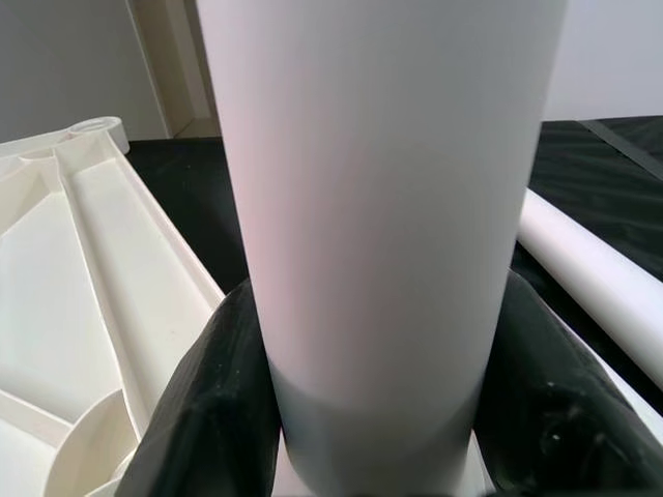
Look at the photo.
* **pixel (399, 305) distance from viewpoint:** 52 mm
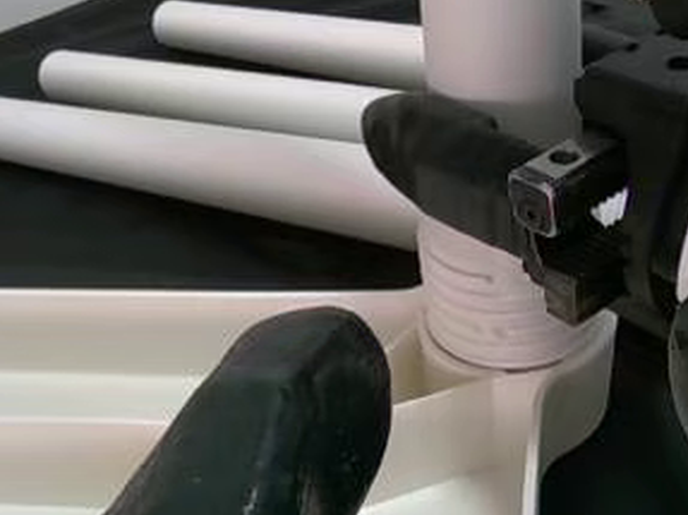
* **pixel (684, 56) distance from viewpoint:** 175 mm
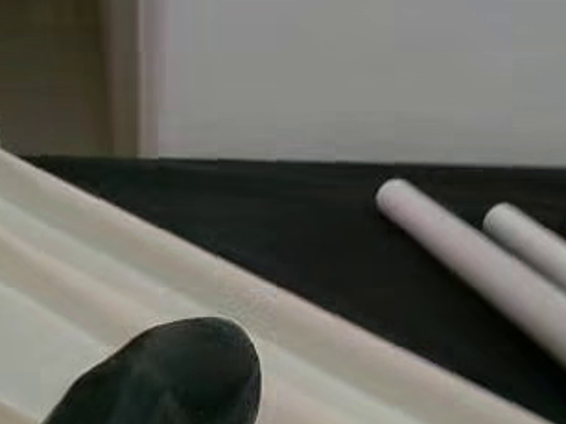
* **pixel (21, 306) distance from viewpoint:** 364 mm
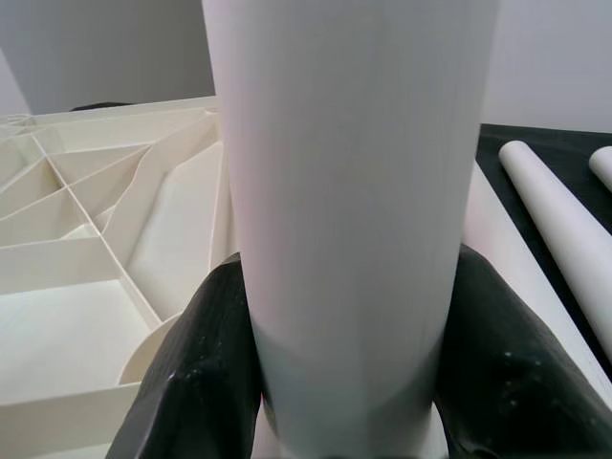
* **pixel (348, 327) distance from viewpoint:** 57 mm
